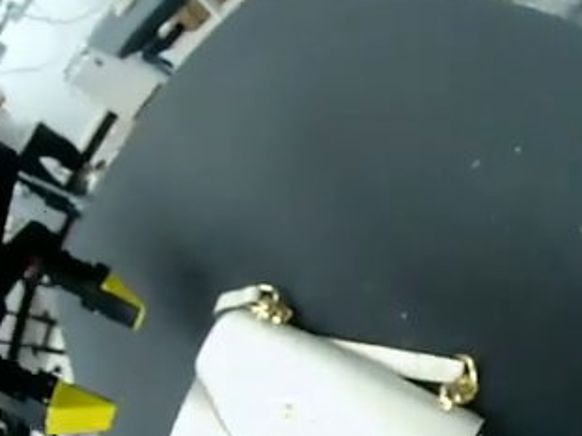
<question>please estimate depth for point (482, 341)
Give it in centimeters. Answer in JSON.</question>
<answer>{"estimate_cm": 21.7}</answer>
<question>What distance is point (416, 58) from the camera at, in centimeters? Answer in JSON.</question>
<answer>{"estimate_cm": 35.3}</answer>
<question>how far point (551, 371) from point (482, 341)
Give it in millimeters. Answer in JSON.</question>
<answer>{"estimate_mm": 49}</answer>
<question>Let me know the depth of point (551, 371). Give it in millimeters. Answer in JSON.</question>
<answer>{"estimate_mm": 184}</answer>
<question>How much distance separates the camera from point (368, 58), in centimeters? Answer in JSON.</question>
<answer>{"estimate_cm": 38.9}</answer>
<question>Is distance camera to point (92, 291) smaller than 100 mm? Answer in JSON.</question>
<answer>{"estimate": false}</answer>
